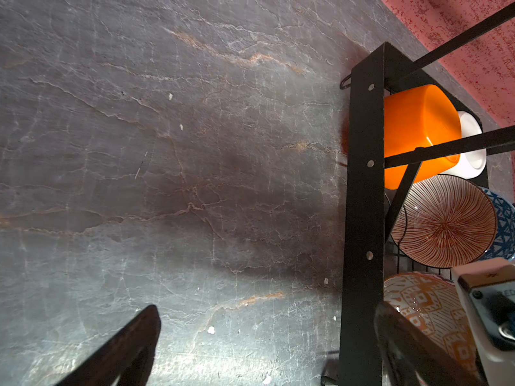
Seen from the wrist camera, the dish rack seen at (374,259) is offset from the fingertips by eleven centimetres right.
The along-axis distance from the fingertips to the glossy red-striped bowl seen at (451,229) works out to eighteen centimetres.
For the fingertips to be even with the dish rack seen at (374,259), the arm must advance ten centimetres.
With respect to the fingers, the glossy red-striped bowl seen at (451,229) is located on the right.
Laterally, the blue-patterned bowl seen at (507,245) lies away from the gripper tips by thirty centimetres right.
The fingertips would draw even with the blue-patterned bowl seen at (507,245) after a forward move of fifteen centimetres.
